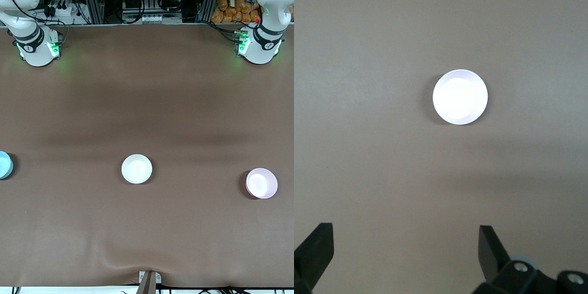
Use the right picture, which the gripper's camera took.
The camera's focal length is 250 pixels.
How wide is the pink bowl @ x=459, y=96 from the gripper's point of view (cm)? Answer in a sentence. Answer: Edge to edge, the pink bowl @ x=459, y=96 spans 12.5cm.
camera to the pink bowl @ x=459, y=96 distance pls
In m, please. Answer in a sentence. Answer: In camera coordinates, the pink bowl @ x=459, y=96 has a depth of 0.584m.
